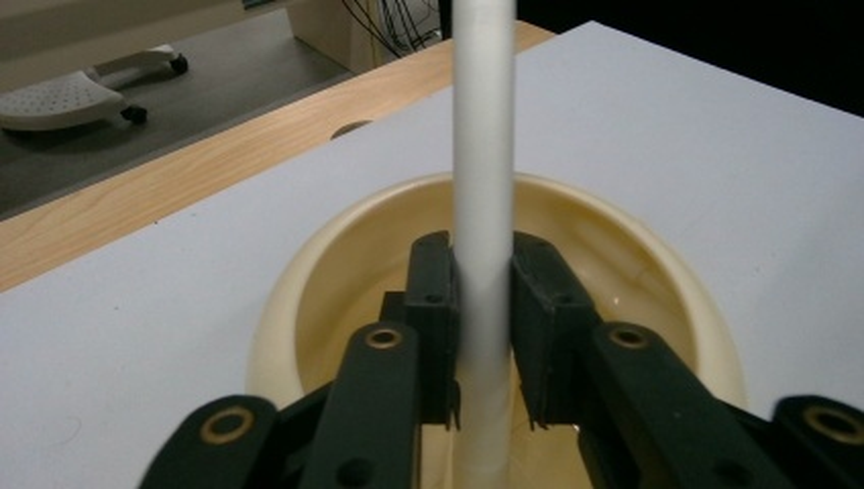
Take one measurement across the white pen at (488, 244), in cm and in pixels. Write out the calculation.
Real size ≈ 1.2 cm
Edges: (453, 244), (512, 244)
Size in the image = 512 - 453 = 59 px
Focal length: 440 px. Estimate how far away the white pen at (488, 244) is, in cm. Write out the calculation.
Distance from the camera = focal length * real size / size in the image = 440 * 1.2 / 59 = 8.9 cm
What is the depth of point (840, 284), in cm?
20.9
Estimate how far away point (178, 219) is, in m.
0.251
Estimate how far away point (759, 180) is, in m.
0.261
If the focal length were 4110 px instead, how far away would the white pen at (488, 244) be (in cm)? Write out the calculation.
Distance from the camera = focal length * real size / size in the image = 4110 * 1.2 / 59 = 83.6 cm
